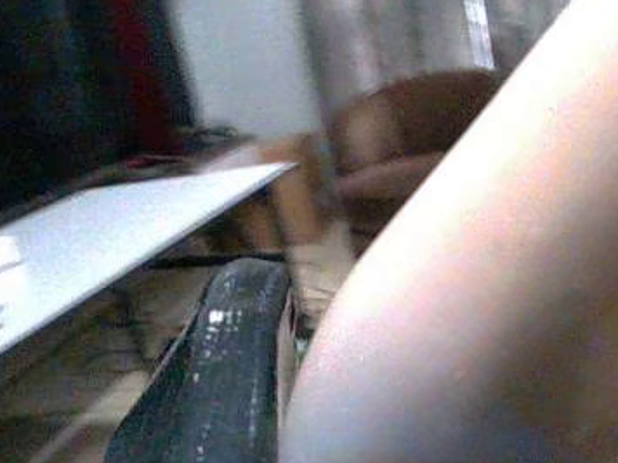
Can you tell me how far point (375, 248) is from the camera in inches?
2.61

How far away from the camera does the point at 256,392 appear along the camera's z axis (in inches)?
2.56

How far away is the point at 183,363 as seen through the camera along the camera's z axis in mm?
68

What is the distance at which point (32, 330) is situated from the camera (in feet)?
3.085

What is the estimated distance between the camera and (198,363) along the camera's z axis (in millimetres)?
67

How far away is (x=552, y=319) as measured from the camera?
64 mm
